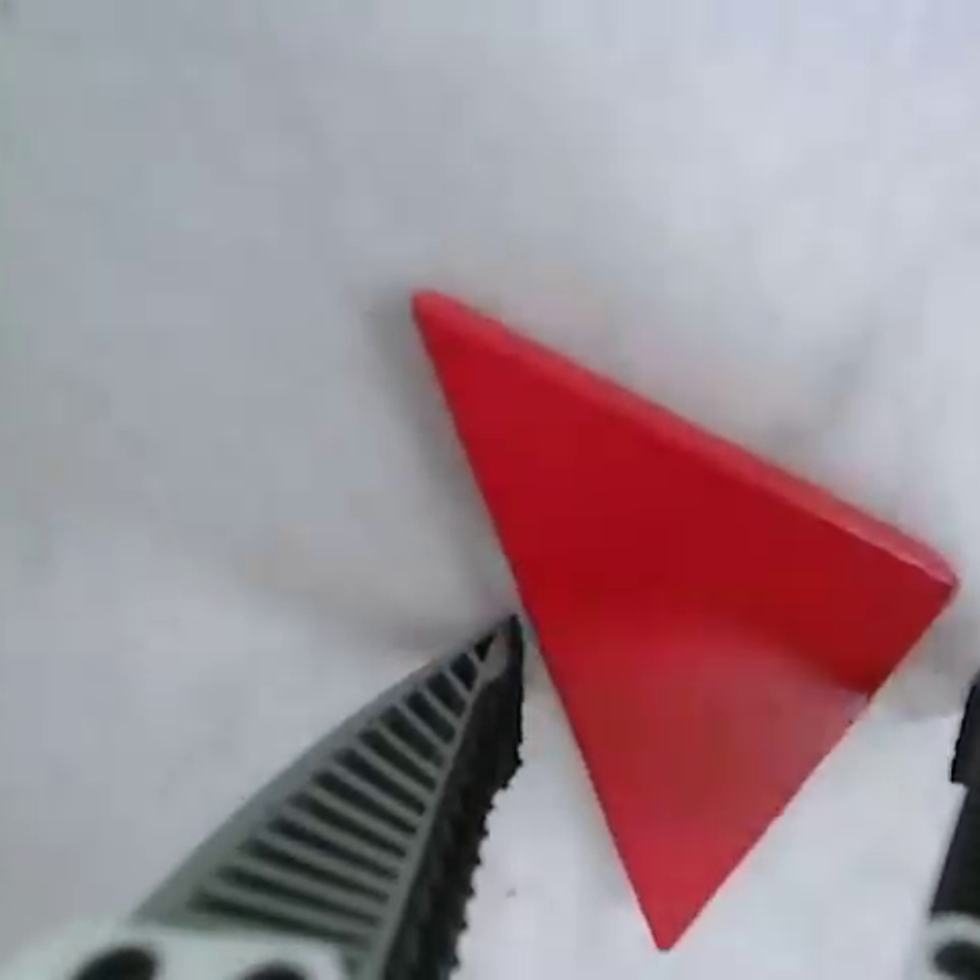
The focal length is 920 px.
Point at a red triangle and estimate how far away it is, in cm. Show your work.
Pixel: (719, 607)
Opposite edges: (534, 624), (848, 504)
Apparent size = √((848 − 534)² + (624 − 504)²) = 336 px
True size ≈ 4.1 cm
Distance from the camera = focal length × true size ÷ apparent size = 920 × 4.1 ÷ 336 = 11.2 cm
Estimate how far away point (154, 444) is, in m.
0.107
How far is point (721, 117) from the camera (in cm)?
9.1
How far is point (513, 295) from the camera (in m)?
0.099
